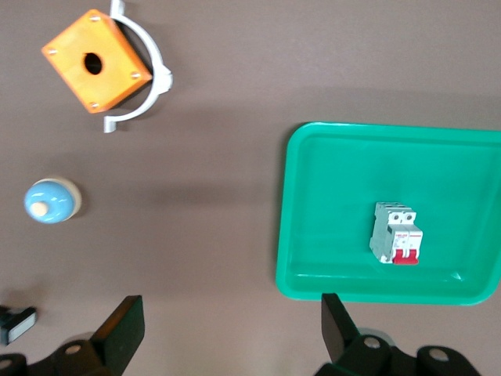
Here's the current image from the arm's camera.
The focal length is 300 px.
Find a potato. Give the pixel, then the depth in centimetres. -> Not in view
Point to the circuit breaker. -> x=396, y=233
